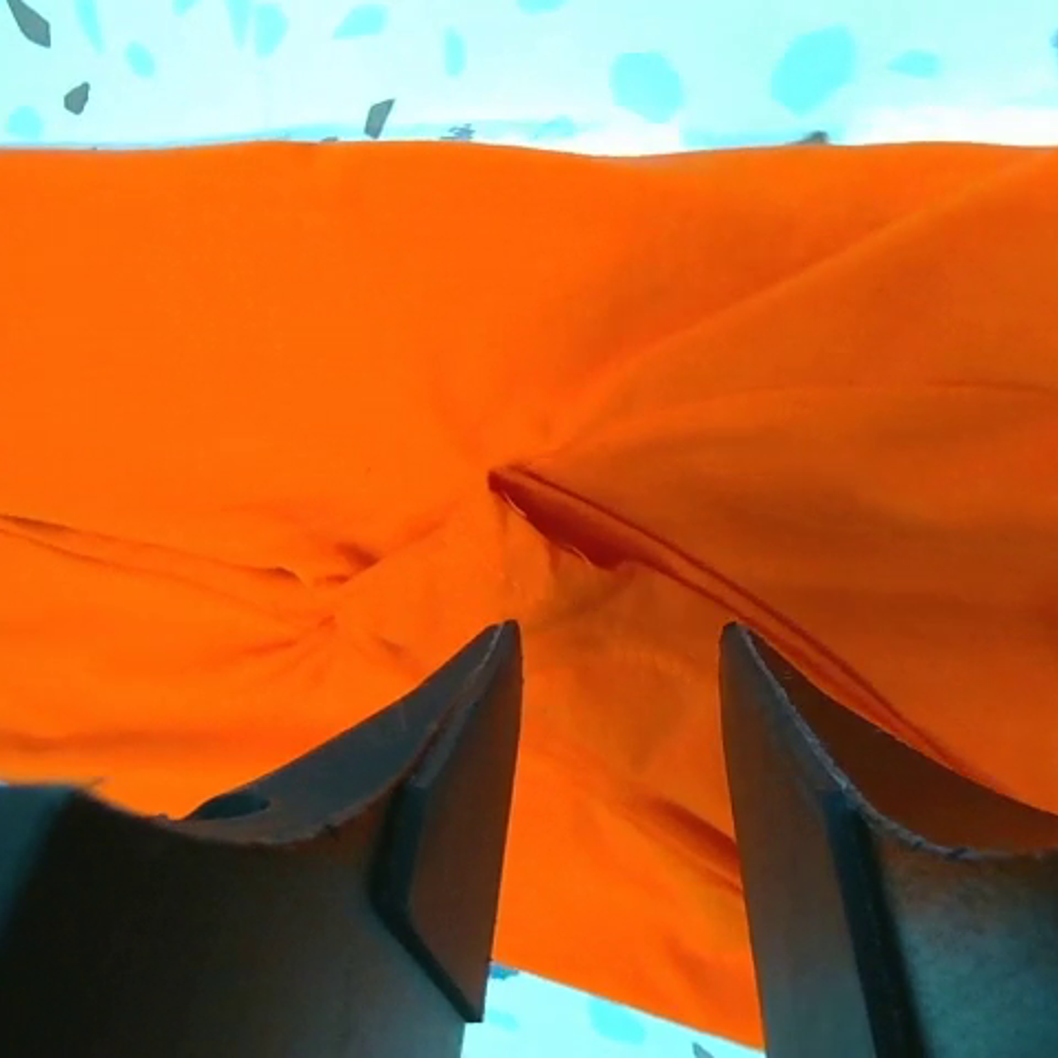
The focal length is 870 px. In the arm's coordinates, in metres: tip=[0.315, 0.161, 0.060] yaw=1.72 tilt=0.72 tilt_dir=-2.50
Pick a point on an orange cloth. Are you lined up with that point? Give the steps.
Orange cloth: pixel (342, 309)
Going straight down, the gripper lands at: (688, 584)
Offset right in the picture ≈ -0.081 m
Offset up in the picture ≈ 0.057 m
Picture right, in the arm's axes = (cos(yaw), sin(yaw)) = (cos(1.72), sin(1.72)) = (-0.149, 0.989)
Picture up, in the arm's axes = (-sin(yaw), cos(yaw)) = (-0.989, -0.149)
Move = offset right × picture right + offset up × picture up = -0.081 × (-0.149, 0.989) + 0.057 × (-0.989, -0.149) = (-0.044, -0.089) m
Target = tip + move = (0.315, 0.161) + (-0.044, -0.089) = (0.271, 0.072) m
Distance to move = √((-0.044)² + (-0.089)²) = 0.099 m
Lined up (within 0.02 m)? 0.099 ≥ 0.02, so no
